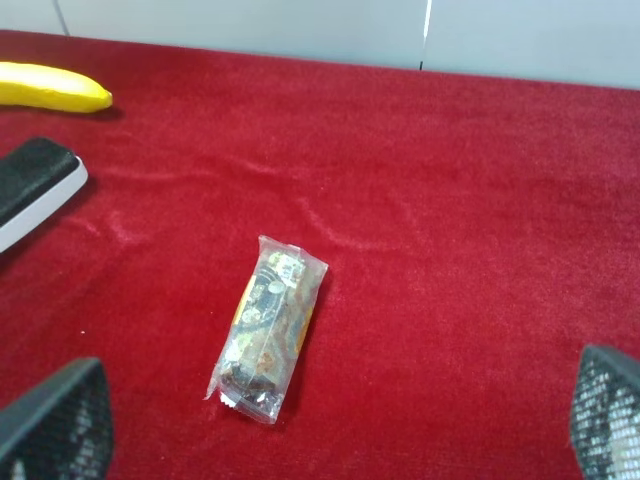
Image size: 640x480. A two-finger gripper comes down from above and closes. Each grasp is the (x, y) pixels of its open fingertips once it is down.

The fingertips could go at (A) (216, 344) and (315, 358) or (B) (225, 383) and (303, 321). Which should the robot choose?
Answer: A

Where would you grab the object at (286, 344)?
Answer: [[229, 315], [321, 329]]

